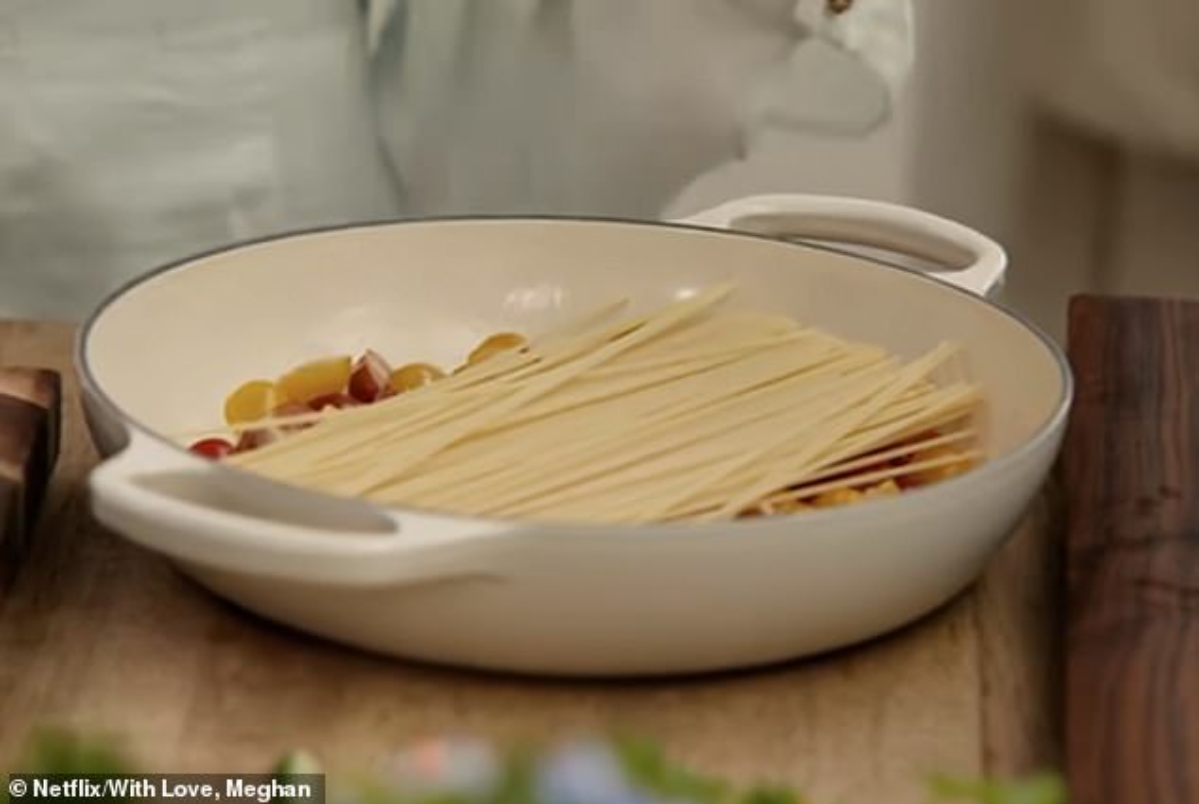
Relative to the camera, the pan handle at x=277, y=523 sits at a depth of 99.9 centimetres.
